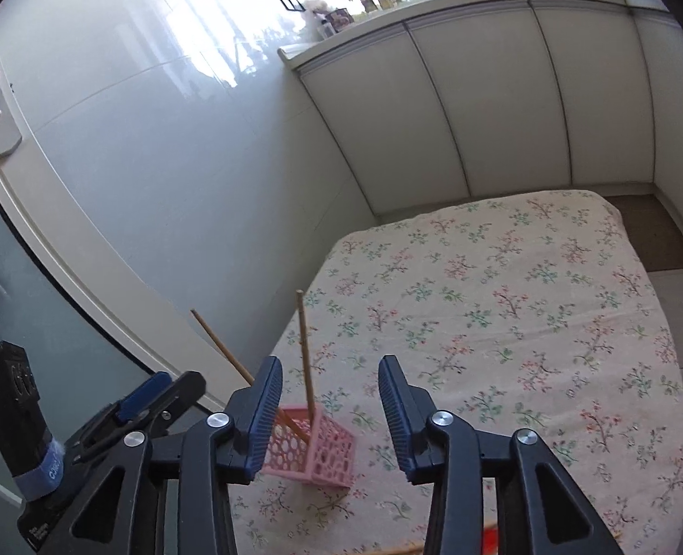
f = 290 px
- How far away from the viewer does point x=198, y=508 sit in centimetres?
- 4.2 cm
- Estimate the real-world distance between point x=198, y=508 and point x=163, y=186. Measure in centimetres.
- 54.7 cm
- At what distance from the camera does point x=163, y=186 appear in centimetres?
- 44.6 cm
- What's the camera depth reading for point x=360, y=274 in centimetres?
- 54.7 cm
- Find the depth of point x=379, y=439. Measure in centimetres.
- 30.6 cm
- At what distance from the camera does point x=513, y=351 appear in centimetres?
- 30.9 cm
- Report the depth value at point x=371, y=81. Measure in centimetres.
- 77.8 cm
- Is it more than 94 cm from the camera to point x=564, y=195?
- no
